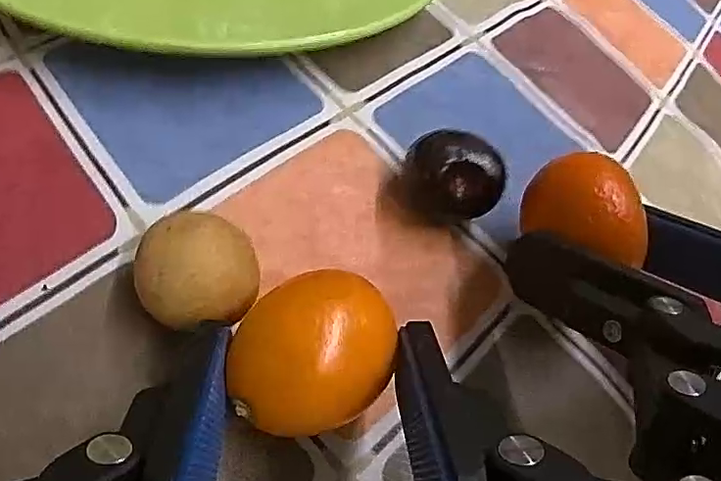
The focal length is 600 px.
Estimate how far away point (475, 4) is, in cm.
24.8
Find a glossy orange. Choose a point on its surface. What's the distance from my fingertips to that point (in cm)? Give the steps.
Where the fingertips would meet: pixel (312, 342), depth ≈ 13.1 cm
Glossy orange: pixel (312, 353), depth ≈ 10.6 cm
Forward = object depth - fingertip depth = 10.6 - 13.1 = -2.5 cm
Right of the fingertips ≈ 0.0 cm
Down from the fingertips ≈ -0.4 cm
Straight-line distance = √(forward² + right² + down²) = √((-2.5)² + 0.0² + (-0.4)²) = 2.5 cm
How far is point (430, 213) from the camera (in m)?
0.174
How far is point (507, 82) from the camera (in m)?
0.221
